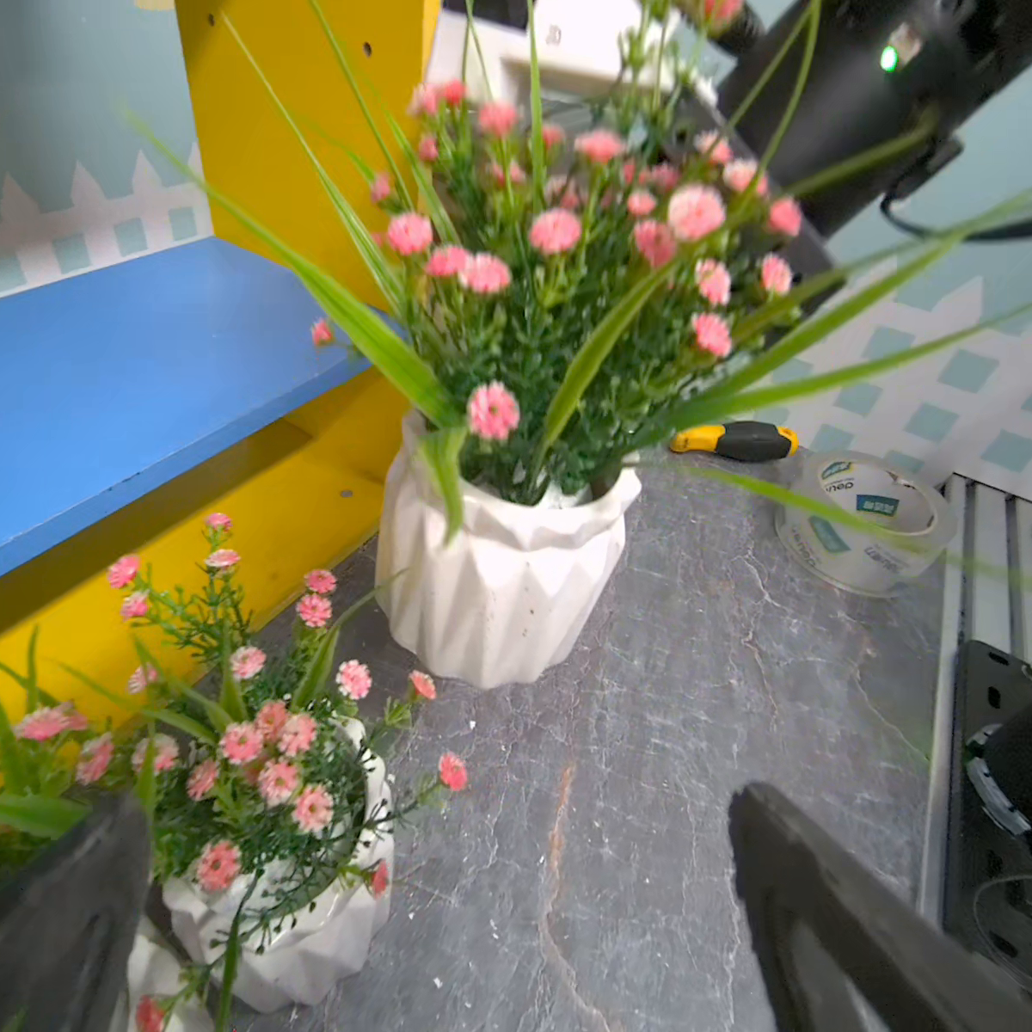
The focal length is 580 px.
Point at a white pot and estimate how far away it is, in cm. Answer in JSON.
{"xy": [489, 599], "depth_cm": 19.2}
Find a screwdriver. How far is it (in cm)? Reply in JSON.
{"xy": [752, 442], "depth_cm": 50.9}
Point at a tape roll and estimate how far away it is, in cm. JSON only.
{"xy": [862, 561], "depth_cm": 40.3}
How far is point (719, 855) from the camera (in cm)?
28.4
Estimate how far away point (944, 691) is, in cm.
36.0
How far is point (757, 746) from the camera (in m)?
0.325
